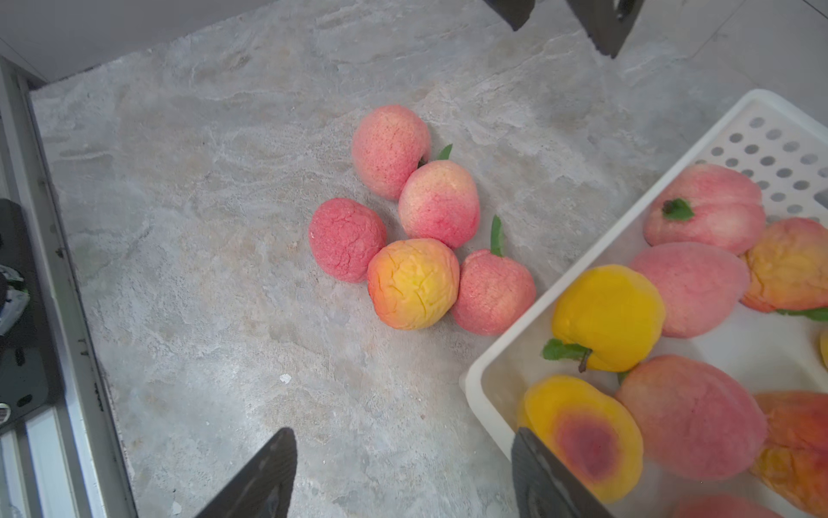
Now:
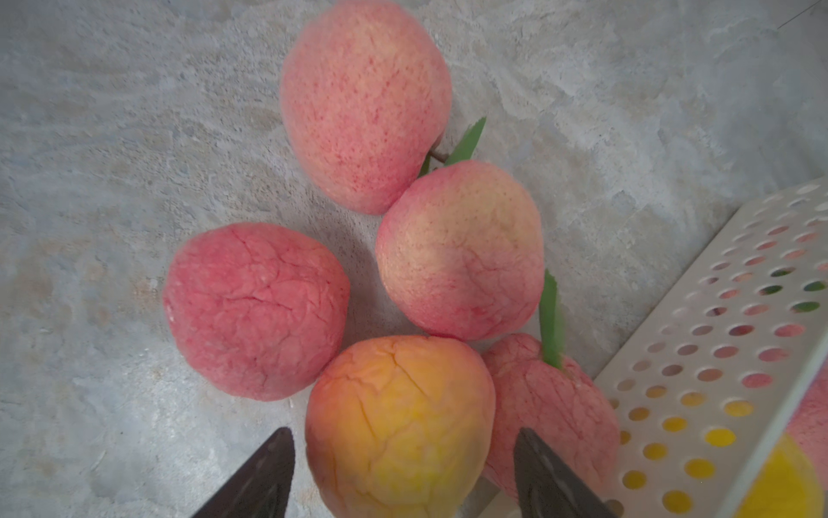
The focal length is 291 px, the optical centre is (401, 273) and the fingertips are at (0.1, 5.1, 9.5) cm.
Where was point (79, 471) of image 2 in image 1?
[265, 326]
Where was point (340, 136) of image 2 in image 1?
[377, 158]
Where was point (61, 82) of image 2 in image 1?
[259, 164]
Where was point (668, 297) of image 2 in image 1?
[604, 236]
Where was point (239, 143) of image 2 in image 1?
[331, 178]
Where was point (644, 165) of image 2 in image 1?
[579, 158]
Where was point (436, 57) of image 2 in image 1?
[417, 120]
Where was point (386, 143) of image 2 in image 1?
[396, 157]
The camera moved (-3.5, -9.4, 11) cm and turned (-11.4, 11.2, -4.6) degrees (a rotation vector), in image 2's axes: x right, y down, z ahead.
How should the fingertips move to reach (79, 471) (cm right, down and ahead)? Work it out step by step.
Match in image 1: (265, 326)
Lens distortion: small
With the camera's turn undone = (265, 326) rotated by (11.4, -11.2, 4.6) degrees = (188, 256)
Disparity in y = 256 - 471 = -215 px
Pixels from centre = 256 - 273 = -17 px
Depth = (focal length · move down - pixels from centre · move ahead) / disparity = (291 · (-9.4) - (-17) · 11) / (-215) = (-2735.4 - (-187)) / (-215) = -2548.4 / (-215) = 11.9 cm
Right of the camera ≈ -13.3 cm
Down from the camera ≈ 7.6 cm
Offset = (right, down, depth) - fingertips = (-13.3, 7.6, 11.9) - (0.1, 5.1, 9.5) = (-13.4, 2.5, 2.4) cm
Is that point where the fingertips would close? no
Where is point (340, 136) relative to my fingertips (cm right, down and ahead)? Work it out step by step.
Match in image 1: (377, 158)
Lens distortion: small, but non-square pixels can throw off triangulation
Depth by eye ≈ 10.4 cm
Right of the camera ≈ -2.2 cm
Down from the camera ≈ -4.6 cm
Offset = (right, down, depth) - fingertips = (-2.2, -4.6, 10.4) - (0.1, 5.1, 9.5) = (-2.3, -9.7, 0.9) cm
Is that point where the fingertips would close? no
